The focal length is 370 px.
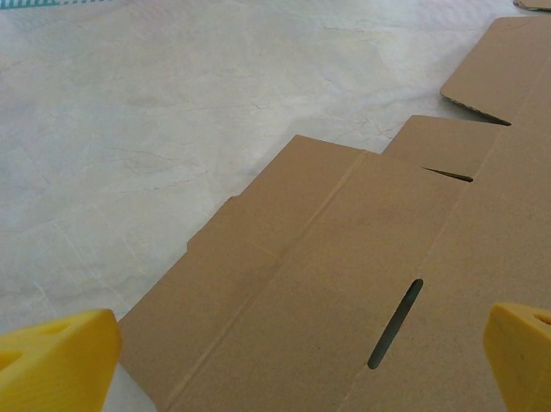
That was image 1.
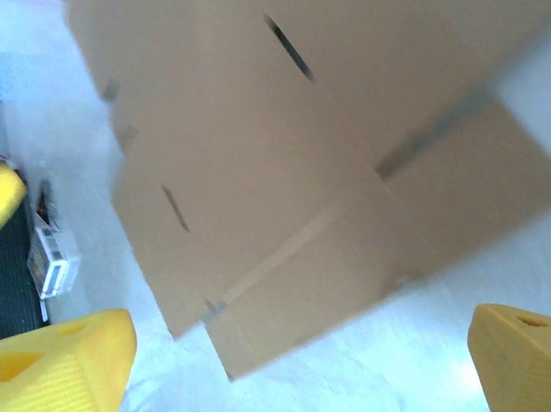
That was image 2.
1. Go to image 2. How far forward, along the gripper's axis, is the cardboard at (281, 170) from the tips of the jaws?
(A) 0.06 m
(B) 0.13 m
(B)
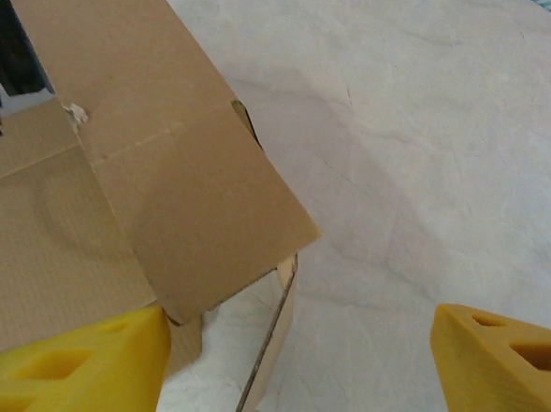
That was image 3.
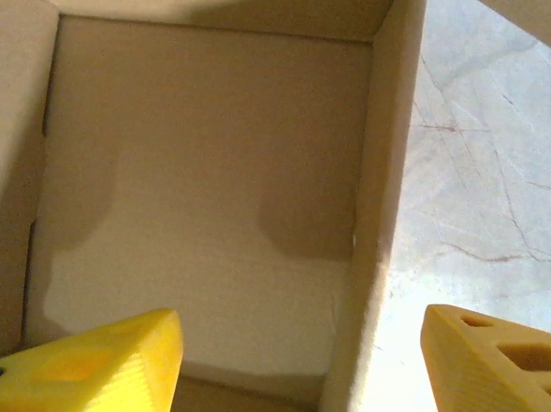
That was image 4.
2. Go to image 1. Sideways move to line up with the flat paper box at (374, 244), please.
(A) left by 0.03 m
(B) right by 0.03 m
(B)
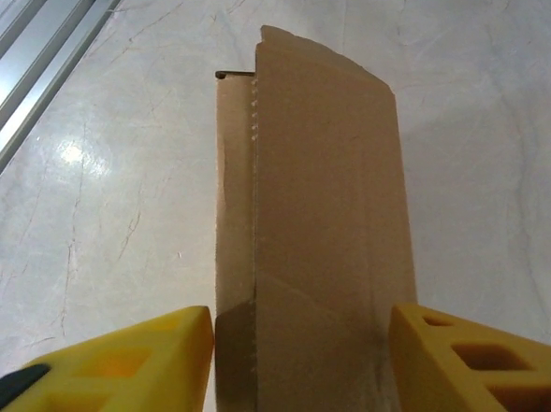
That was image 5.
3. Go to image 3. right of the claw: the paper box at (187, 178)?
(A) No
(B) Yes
(A)
